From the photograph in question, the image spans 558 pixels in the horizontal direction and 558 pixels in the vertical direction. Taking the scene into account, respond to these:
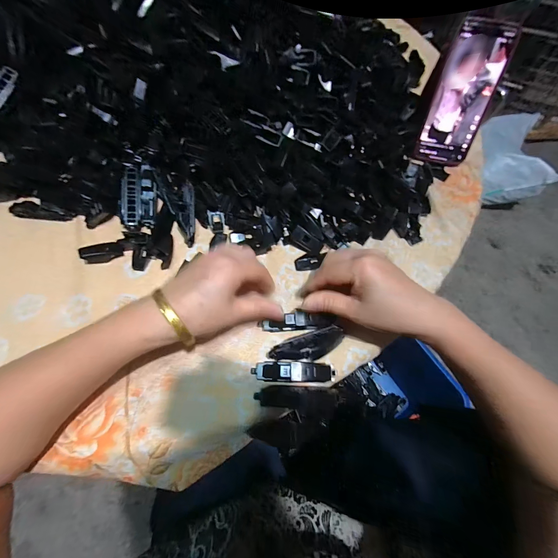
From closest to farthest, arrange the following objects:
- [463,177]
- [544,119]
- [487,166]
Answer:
[463,177] → [487,166] → [544,119]

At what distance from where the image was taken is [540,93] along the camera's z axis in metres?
1.335

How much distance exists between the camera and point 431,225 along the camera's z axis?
347mm

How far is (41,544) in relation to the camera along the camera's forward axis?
772 mm

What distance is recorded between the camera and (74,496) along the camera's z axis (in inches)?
32.15

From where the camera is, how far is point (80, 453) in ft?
0.761

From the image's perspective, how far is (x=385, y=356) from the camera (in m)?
0.987

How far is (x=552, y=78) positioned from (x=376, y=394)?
1744 millimetres

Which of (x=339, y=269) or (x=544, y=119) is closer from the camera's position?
(x=339, y=269)

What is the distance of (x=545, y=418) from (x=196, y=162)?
0.443m

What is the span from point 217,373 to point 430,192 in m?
0.368

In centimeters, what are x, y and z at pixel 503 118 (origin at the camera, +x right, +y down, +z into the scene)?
(94.2, -67.5, 110.1)

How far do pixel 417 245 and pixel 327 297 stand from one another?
0.547ft

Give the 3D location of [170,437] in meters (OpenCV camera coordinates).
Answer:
(-0.100, 0.146, 0.242)

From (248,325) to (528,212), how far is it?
59.21 inches

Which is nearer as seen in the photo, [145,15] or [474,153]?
[145,15]

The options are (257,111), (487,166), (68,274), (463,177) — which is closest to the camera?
(68,274)

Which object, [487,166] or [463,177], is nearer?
[463,177]

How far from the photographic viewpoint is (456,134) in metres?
0.371

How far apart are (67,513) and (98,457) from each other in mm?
931

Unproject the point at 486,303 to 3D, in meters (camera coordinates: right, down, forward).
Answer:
(0.860, 0.100, 1.086)

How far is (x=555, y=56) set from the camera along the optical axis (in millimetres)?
1241

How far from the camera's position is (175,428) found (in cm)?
24.5
